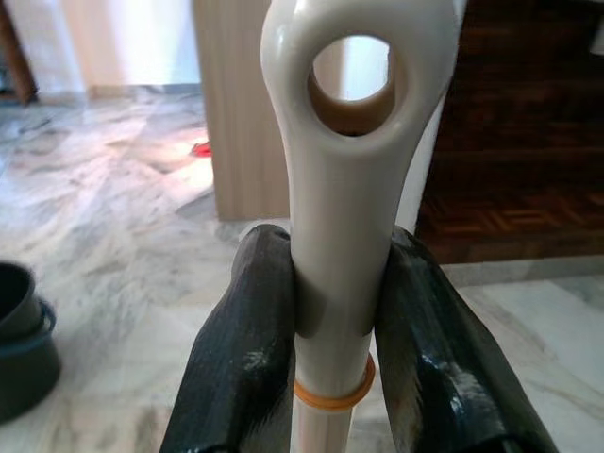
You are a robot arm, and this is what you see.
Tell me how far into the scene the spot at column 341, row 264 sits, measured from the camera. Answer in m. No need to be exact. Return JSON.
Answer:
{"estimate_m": 0.07}
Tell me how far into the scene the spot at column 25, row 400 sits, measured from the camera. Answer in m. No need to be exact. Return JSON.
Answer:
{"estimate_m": 0.83}
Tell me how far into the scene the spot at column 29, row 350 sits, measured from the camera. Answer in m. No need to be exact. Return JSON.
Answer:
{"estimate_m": 0.80}
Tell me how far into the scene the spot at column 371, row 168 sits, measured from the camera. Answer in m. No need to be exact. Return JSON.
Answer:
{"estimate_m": 0.06}
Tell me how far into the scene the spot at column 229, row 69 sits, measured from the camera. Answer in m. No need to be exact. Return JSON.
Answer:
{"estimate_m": 1.14}
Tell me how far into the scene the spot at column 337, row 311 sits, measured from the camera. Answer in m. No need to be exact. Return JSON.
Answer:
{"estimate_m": 0.08}
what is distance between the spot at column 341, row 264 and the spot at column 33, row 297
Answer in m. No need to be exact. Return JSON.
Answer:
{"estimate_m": 0.94}
